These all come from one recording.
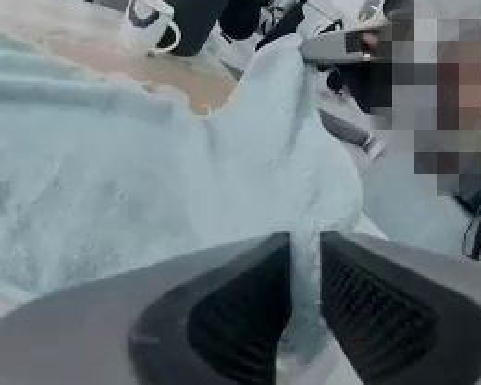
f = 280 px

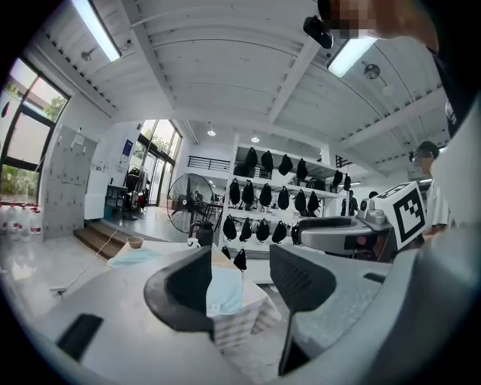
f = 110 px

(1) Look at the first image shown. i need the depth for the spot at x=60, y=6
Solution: Approx. 409 millimetres.
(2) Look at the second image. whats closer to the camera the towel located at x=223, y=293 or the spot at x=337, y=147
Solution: The towel located at x=223, y=293.
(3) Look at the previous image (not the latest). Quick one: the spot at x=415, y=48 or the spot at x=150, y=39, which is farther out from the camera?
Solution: The spot at x=150, y=39.
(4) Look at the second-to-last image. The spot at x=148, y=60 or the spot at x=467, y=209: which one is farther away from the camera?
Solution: The spot at x=467, y=209.
